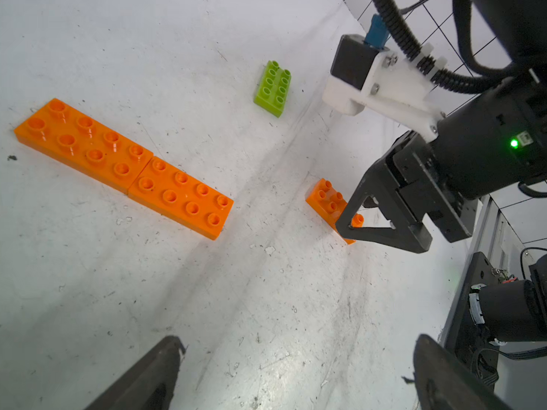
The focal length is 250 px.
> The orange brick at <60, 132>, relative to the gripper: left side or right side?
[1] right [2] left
[2]
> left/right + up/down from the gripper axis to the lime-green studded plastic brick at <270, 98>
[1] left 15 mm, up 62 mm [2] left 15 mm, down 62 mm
[1]
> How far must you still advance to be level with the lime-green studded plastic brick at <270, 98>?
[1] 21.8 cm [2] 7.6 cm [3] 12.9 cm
[1]
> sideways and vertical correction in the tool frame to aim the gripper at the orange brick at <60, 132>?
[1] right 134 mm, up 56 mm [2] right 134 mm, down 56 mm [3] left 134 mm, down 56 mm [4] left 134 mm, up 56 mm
[4]
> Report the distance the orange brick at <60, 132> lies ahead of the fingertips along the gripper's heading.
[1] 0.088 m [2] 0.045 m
[1]
